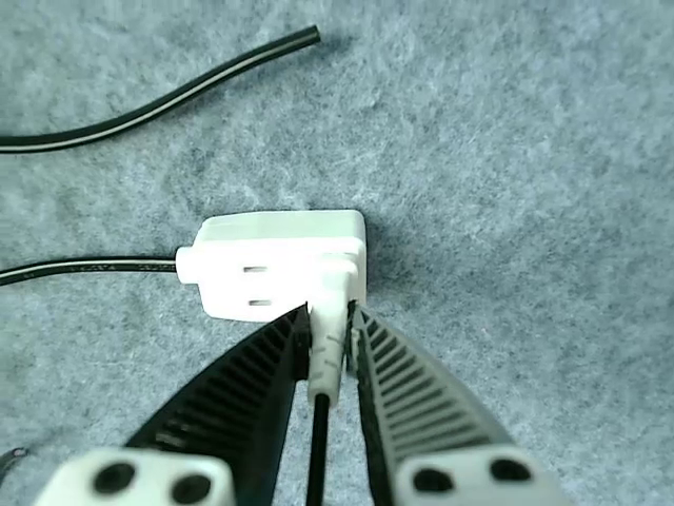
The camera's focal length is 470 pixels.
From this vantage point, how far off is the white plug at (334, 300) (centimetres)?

About 12.1 centimetres.

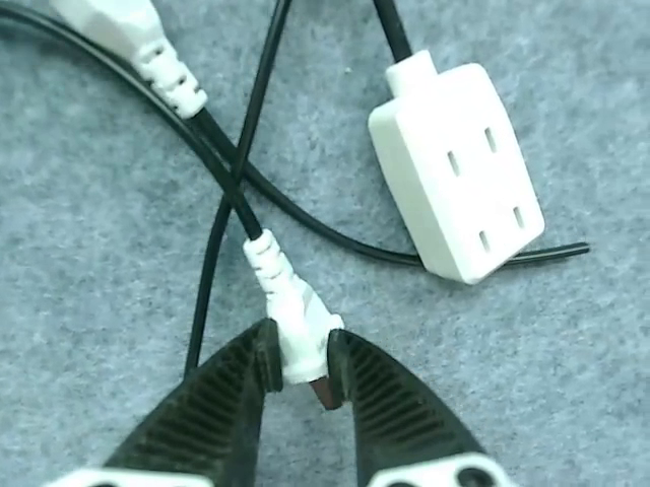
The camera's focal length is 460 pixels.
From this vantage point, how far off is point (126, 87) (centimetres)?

About 11.0 centimetres.

